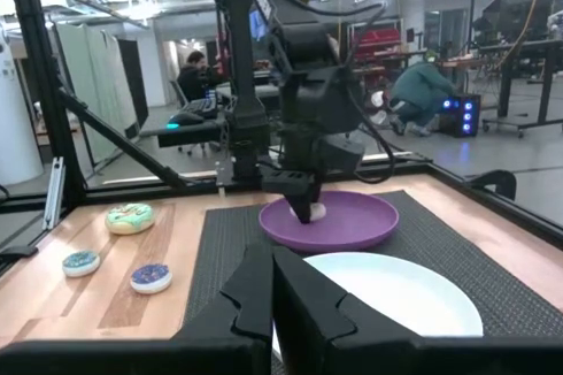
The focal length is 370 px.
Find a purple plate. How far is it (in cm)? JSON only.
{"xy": [356, 226], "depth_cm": 53.5}
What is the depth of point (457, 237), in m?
0.49
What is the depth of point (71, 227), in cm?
67.0
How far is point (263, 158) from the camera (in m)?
0.77
